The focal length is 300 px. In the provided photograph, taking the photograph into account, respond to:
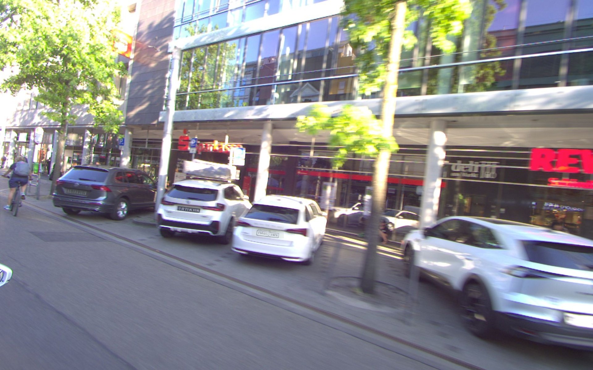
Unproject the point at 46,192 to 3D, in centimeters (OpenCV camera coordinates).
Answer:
(-1239, -2, 1502)

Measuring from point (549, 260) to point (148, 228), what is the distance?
943 cm

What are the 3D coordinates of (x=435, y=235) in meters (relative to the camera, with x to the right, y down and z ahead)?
(2.75, 0.82, 6.06)

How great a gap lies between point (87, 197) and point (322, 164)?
37.0 feet

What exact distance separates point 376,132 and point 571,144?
797cm

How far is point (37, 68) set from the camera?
12360 millimetres

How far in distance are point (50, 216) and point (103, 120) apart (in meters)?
6.21

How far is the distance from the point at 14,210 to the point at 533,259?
11.6 meters

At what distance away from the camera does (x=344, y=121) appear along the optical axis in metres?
5.08

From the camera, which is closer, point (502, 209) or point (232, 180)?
point (232, 180)

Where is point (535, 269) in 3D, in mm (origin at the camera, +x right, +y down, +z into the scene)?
(2844, 881, 3654)

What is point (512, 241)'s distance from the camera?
4.16 meters

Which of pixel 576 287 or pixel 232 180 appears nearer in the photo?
pixel 576 287

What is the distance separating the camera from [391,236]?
40.8ft

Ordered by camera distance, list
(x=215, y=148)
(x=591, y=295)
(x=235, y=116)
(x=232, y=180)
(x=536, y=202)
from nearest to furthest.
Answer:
(x=591, y=295) → (x=232, y=180) → (x=536, y=202) → (x=235, y=116) → (x=215, y=148)

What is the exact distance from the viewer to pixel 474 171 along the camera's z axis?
431 inches

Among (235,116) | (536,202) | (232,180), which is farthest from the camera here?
(235,116)

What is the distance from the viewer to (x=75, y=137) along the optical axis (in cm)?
2169

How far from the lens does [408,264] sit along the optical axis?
7.11 metres

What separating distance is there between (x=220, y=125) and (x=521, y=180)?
11.8 meters

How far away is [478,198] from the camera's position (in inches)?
426

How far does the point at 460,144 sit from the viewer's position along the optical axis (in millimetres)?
10973

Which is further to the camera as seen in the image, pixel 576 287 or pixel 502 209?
pixel 502 209
